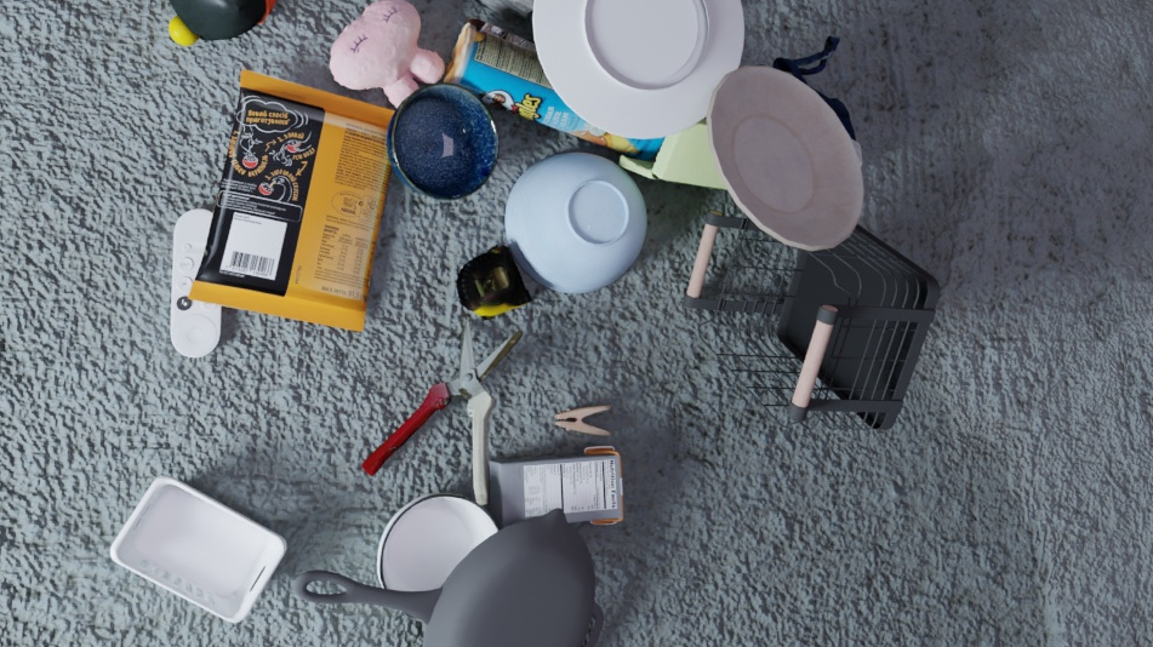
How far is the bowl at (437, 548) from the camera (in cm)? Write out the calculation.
Edges: (382, 585), (470, 500)
True size parallel to the image plane: about 11.4 cm
Size in pixels = sqrt((470 - 382)^2 + (585 - 500)^2) = 122 px
Focal length: about 1110 px
Depth = focal length * true size / size in pixels = 1110 * 11.4 / 122 = 103.7 cm
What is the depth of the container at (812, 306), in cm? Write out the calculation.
Edges: (685, 300), (939, 300)
True size parallel to the image plane: about 24.9 cm
Size in pixels = 939 - 685 = 254 px
Depth = focal length * true size / size in pixels = 1110 * 24.9 / 254 = 108.8 cm
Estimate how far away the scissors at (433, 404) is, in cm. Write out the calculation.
Edges: (521, 331), (476, 503)
True size parallel to the image plane: about 16.7 cm
Size in pixels = sqrt((521 - 476)^2 + (503 - 331)^2) = 178 px
Depth = focal length * true size / size in pixels = 1110 * 16.7 / 178 = 104.1 cm
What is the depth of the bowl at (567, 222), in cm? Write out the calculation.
Edges: (504, 222), (647, 222)
True size parallel to the image plane: about 14.5 cm
Size in pixels = 647 - 504 = 143 px
Depth = focal length * true size / size in pixels = 1110 * 14.5 / 143 = 112.6 cm
